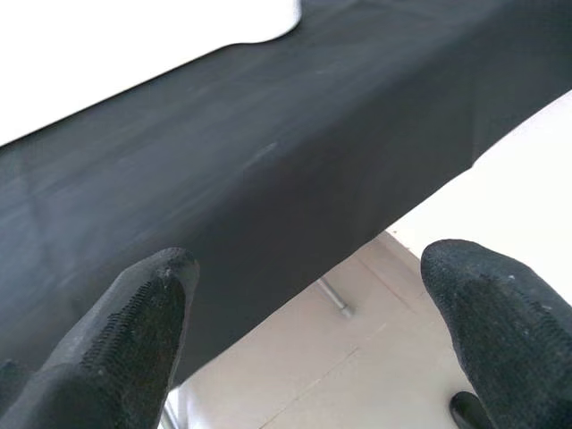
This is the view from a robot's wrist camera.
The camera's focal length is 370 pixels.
1. Find which of pixel (164, 398) and pixel (306, 388) lies farther from the camera.
pixel (306, 388)
2. So how far away from us is pixel (167, 391) in this picture? Roughly is fine.
about 8 cm
3. what depth is pixel (497, 370) at
Roughly is fine.
about 7 cm
4. Tell me how far into the scene pixel (347, 307) sits, measured from the camera. Roughly is fine.
about 88 cm
